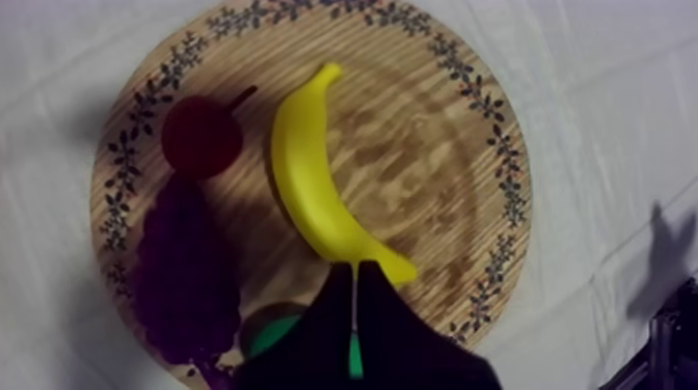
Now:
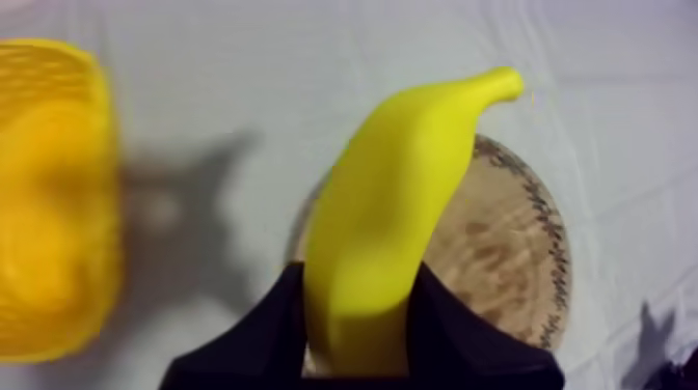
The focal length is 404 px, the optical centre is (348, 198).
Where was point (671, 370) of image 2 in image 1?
[693, 291]
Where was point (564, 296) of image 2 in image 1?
[520, 205]
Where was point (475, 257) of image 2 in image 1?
[357, 162]
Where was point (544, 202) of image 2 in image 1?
[472, 69]
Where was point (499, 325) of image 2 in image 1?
[415, 258]
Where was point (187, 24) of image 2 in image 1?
out of view
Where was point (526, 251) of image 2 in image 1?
[446, 144]
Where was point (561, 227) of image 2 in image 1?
[503, 103]
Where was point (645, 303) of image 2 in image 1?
[656, 205]
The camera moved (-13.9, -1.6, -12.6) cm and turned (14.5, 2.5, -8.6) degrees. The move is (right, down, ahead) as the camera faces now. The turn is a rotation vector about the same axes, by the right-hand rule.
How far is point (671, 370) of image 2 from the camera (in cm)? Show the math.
In image 1: (693, 291)
Lens distortion: too large to triangulate
Estimated depth ≈ 44.9 cm
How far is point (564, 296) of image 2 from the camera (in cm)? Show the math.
In image 1: (520, 205)
Lens distortion: too large to triangulate
Estimated depth ≈ 41.4 cm
